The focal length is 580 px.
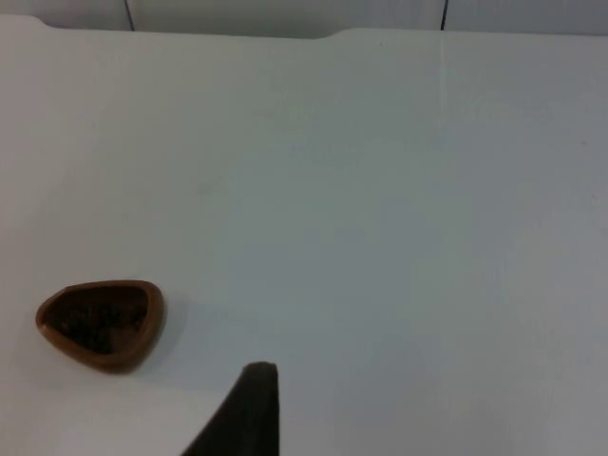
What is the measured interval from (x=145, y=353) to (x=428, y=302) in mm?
221

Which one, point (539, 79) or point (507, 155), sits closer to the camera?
point (507, 155)

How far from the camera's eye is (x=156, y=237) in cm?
51.3

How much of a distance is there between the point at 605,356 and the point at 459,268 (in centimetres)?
12.3

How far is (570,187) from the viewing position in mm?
537

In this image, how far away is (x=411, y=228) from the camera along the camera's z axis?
0.510 metres

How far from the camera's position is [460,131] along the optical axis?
0.594 meters

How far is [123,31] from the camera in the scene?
2.434ft

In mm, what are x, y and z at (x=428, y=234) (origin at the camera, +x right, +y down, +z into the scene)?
(110, -9, 506)

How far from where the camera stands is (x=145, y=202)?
54.1cm

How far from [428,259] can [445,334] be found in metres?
0.073

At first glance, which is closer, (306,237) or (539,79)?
(306,237)

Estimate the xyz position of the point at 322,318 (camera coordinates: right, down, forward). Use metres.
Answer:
(0.015, 0.058, 0.453)

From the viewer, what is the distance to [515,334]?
0.438 metres

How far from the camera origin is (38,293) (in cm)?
47.8

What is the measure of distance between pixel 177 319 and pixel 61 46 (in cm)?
44.8

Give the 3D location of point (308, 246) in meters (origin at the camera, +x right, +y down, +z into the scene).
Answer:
(0.005, 0.002, 0.501)

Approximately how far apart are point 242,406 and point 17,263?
0.464m

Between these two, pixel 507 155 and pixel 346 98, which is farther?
pixel 346 98

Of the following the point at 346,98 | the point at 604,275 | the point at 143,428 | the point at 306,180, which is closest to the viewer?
the point at 143,428

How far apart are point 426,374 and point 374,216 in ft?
0.523

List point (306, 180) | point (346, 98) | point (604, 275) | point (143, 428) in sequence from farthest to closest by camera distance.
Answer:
1. point (346, 98)
2. point (306, 180)
3. point (604, 275)
4. point (143, 428)

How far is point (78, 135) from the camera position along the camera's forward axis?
0.607 metres
